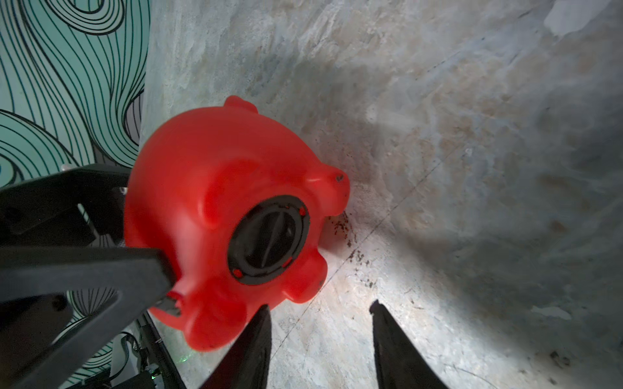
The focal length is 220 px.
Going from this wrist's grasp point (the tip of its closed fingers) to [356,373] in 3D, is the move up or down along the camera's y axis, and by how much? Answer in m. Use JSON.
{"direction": "down", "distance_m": 0.058}

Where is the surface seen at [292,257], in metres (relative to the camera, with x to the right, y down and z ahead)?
(-0.013, 0.032, 0.115)

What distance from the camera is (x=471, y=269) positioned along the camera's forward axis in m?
0.107

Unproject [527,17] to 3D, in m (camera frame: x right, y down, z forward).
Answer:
(0.093, -0.073, 0.096)

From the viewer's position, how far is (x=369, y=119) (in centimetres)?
13.8

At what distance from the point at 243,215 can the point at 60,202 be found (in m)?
0.133

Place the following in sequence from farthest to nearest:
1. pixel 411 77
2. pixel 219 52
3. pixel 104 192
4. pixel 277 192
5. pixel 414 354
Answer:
pixel 219 52 > pixel 104 192 > pixel 411 77 > pixel 277 192 > pixel 414 354

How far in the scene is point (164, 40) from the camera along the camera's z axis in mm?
354

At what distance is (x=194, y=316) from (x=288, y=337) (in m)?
0.113

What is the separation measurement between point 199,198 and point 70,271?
4.3 cm

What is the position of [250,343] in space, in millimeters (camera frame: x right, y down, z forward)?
(-22, 47, 72)

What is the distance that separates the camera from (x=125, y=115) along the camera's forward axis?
45.3 cm

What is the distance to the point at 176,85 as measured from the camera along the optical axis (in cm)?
32.5

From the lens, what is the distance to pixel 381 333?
0.083m

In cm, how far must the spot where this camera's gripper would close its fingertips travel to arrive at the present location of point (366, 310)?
5.5

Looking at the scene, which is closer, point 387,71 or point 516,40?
point 516,40

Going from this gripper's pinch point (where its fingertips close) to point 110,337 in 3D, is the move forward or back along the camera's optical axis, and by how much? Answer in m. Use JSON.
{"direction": "back", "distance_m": 0.017}

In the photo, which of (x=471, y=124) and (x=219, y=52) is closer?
(x=471, y=124)

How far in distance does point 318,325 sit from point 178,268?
0.363 ft

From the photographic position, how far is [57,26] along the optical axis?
364 millimetres

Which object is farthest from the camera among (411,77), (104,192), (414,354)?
(104,192)

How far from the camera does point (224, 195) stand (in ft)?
0.261

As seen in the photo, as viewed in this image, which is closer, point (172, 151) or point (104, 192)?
point (172, 151)

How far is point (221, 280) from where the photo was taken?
91mm

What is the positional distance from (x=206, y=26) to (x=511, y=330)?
37.3 cm

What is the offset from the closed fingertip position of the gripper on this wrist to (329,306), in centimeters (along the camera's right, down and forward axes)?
(0.8, 2.4, 5.7)

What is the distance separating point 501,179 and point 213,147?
12.6 centimetres
